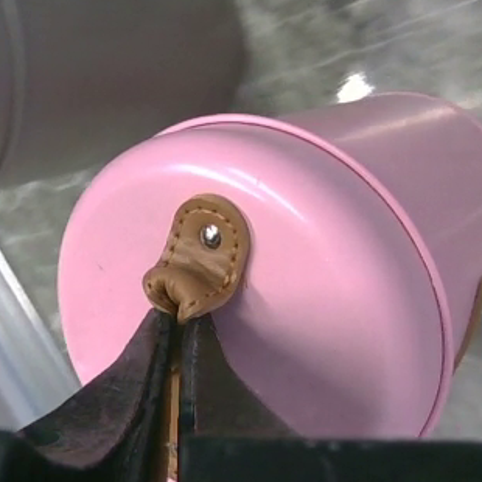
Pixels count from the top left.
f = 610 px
**How broad is the tan leather strap located at (196, 274)? Roughly is fine.**
2cm.

**Please estimate how far the tan leather strap located at (196, 274) lies from the pink tub located at (380, 202). Roughly is fine.**
4cm.

**Report the depth value at the tan leather strap located at (196, 274). Roughly is fine.**
14cm.

